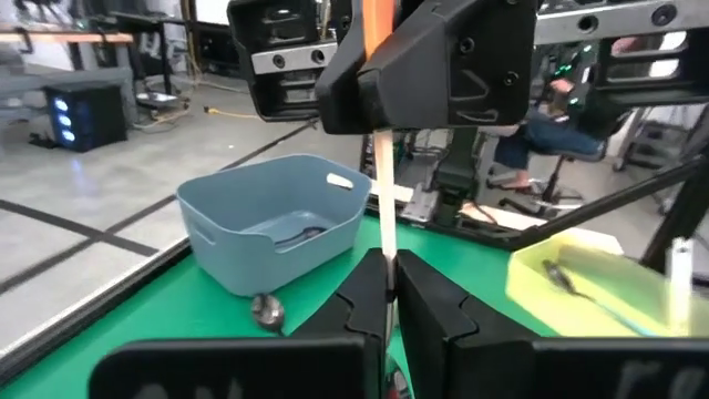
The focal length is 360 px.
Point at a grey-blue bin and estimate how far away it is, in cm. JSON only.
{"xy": [249, 205], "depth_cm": 60.6}
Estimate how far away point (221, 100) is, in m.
4.568
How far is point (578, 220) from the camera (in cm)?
60.4
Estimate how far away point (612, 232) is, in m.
2.552
